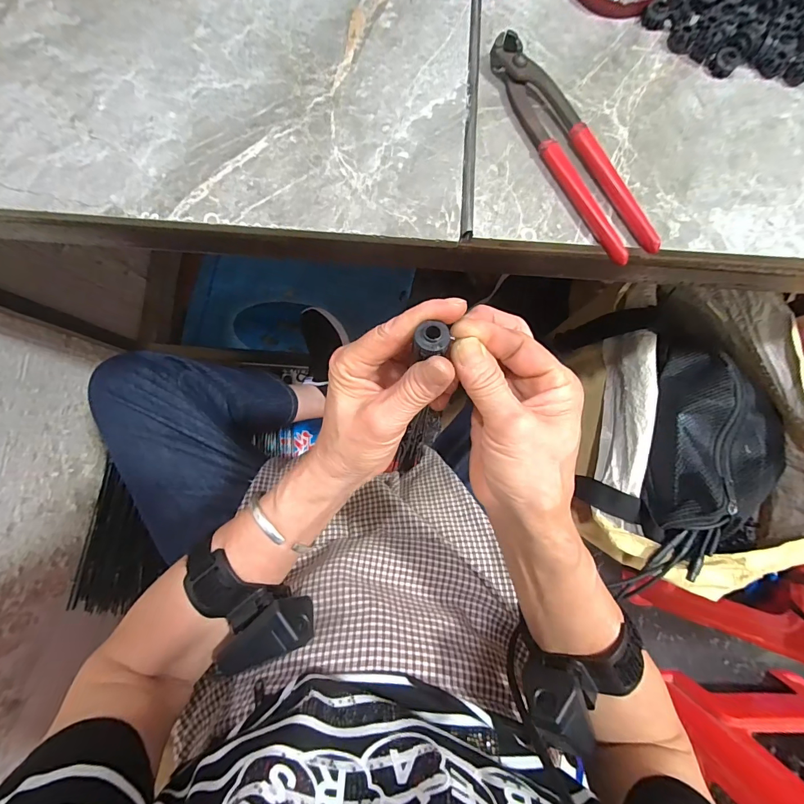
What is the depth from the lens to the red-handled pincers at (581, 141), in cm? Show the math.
Edge pixels: (503, 31), (651, 253)
Physical size across the line of sight ≈ 20.6 cm
Size in pixels = √((651 − 503)² + (253 − 31)²) = 267 px
Focal length ≈ 390 px
Distance from the camera = focal length × physical size / size in pixels = 390 × 20.6 / 267 = 30.1 cm
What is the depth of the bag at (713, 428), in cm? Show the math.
Edge pixels: (702, 350), (702, 529)
Physical size across the line of sight ≈ 21.5 cm
Size in pixels = 529 − 350 = 179 px
Distance from the camera = focal length × physical size / size in pixels = 390 × 21.5 / 179 = 46.8 cm
